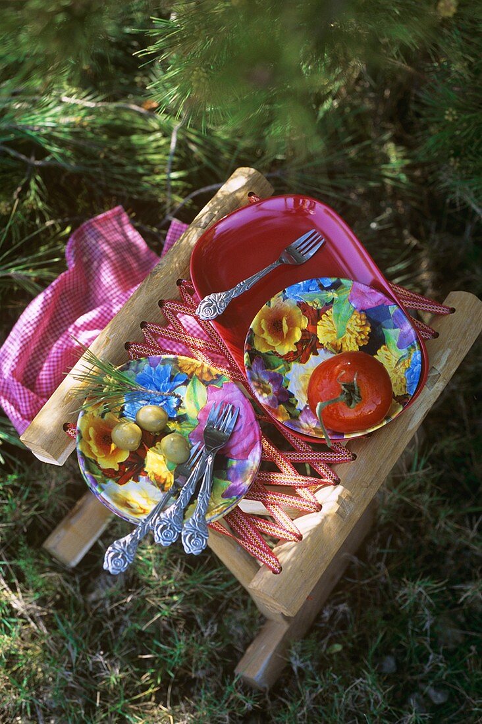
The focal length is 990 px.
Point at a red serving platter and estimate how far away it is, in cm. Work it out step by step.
Pixel: (265, 246)
Edge pixels: (191, 259), (378, 268)
Size in pixels = sqrt((378 - 191)^2 + (268 - 259)^2) = 187 px
Actual size: about 20.9 cm
Depth = focal length * actual size / size in pixels = 990 * 20.9 / 187 = 110.6 cm
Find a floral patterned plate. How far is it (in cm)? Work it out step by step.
Pixel: (187, 420)
Edge pixels: (81, 470), (251, 407)
Size in pixels = sqrt((251 - 81)^2 + (470 - 407)^2) = 181 px
Actual size: about 18.8 cm
Depth = focal length * actual size / size in pixels = 990 * 18.8 / 181 = 102.8 cm
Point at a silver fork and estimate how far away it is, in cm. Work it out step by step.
Pixel: (199, 516)
Edge pixels: (188, 552), (233, 407)
Size in pixels = sqrt((233 - 188)^2 + (552 - 407)^2) = 152 px
Actual size: about 15.0 cm
Depth = focal length * actual size / size in pixels = 990 * 15.0 / 152 = 97.7 cm
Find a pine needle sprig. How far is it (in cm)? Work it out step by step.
Pixel: (108, 385)
Edge pixels: (72, 375), (180, 398)
Size in pixels = sqrt((180 - 72)^2 + (398 - 375)^2) = 110 px
Actual size: about 11.6 cm
Depth = focal length * actual size / size in pixels = 990 * 11.6 / 110 = 104.4 cm
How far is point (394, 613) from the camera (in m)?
1.381
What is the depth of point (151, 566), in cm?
138.1
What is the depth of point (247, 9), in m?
0.922
